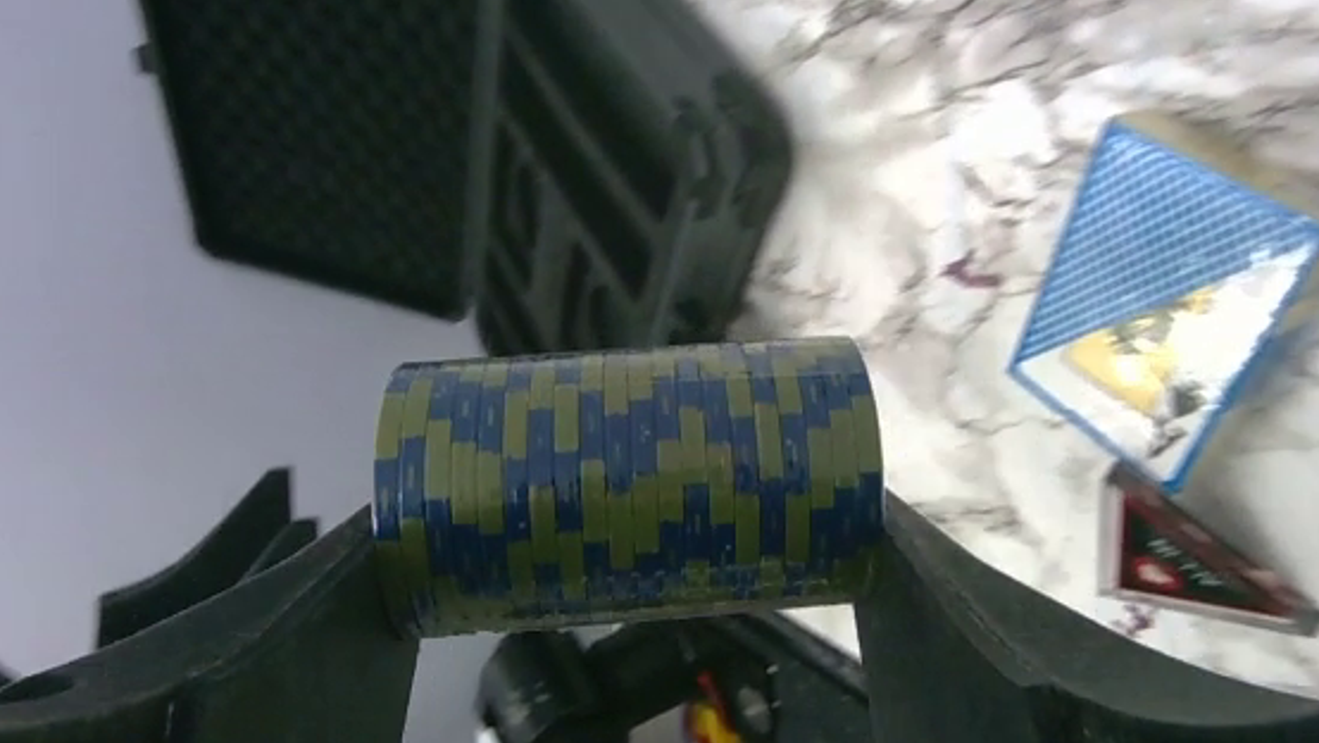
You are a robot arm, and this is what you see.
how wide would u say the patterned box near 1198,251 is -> About 65 mm.
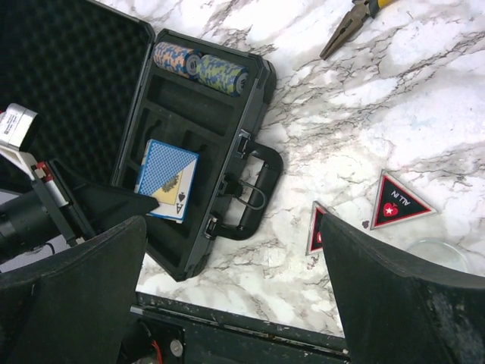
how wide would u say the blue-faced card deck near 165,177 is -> About 64 mm.
